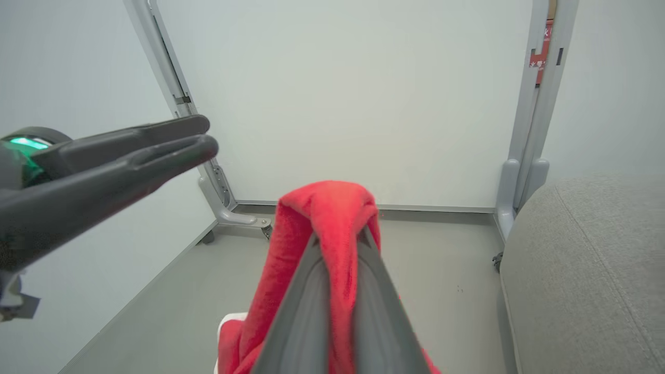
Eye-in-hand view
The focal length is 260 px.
Input: how far is it pixel [149, 325] to the cloth seen at [328, 208]
In millimeters, please. A rough figure will do.
Output: 868 mm
Input: For this image, determine the depth of the cloth seen at [328, 208]. In millimeters, please. A rough figure will do.
Output: 85 mm
Input: Please tell me the depth of pixel [319, 283] as seen from the camera. In millimeters, please. A rough figure will do.
Output: 70 mm
Input: Under 2000 mm from the camera, pixel [161, 320]? True or false?
Output: True
Input: How far from the camera would you say pixel [558, 231] is? In millimeters, please. A rough figure will do.
Output: 337 mm
Input: Tell me if pixel [149, 325] is nearer to the camera than 2000 mm. True or false?
Output: True
